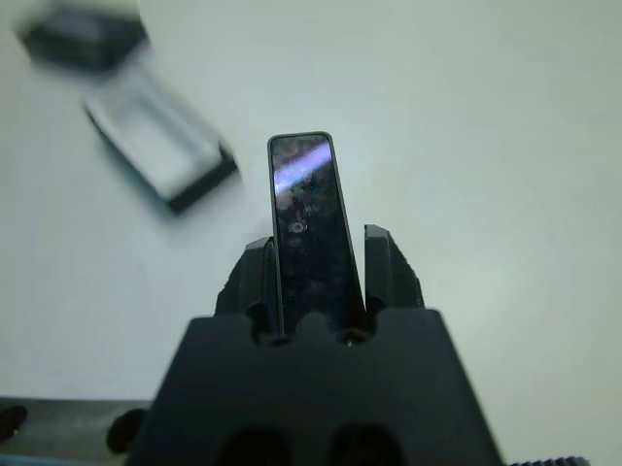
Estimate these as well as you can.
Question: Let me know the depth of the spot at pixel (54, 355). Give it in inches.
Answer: 5.8 in

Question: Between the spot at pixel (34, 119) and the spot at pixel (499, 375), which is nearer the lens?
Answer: The spot at pixel (499, 375)

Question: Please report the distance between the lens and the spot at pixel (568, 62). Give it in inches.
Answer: 8.2 in

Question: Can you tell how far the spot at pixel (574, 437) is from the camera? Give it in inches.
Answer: 4.7 in

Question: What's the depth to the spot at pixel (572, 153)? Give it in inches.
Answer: 6.9 in

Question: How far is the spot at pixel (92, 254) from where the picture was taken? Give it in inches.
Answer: 6.6 in

